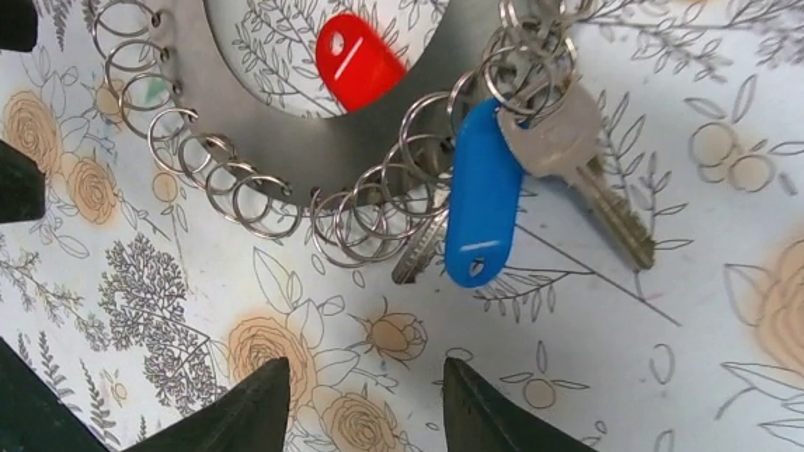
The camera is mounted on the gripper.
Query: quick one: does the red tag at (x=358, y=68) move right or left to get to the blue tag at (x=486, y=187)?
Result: right
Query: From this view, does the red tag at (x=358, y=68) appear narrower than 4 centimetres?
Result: Yep
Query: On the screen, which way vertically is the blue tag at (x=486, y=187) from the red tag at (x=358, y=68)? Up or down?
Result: down
